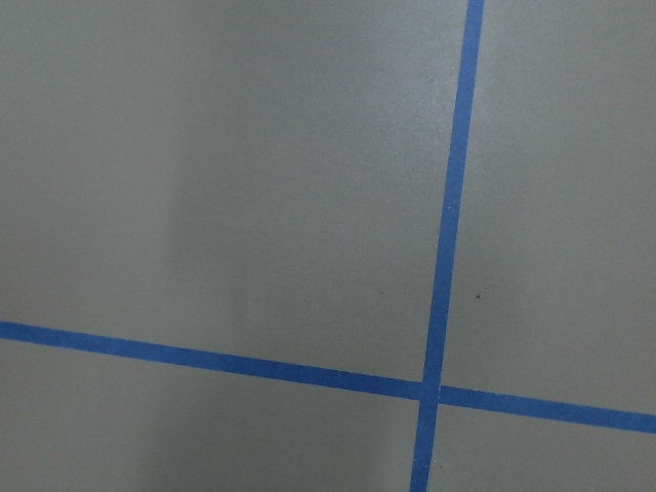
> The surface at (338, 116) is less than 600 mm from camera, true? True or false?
True
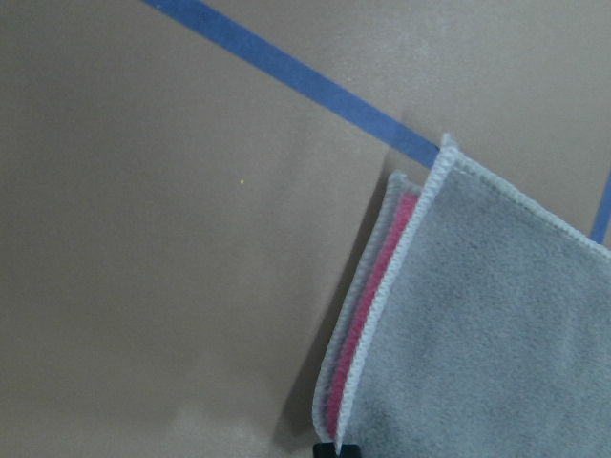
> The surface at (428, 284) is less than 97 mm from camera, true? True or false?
False
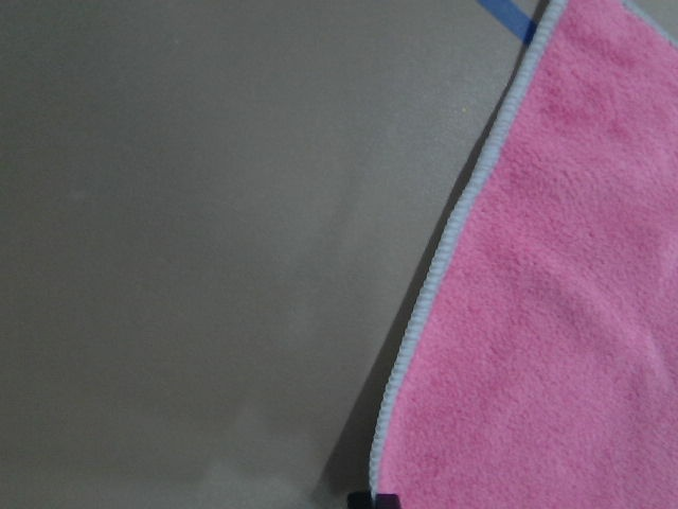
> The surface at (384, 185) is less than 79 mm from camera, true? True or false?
False
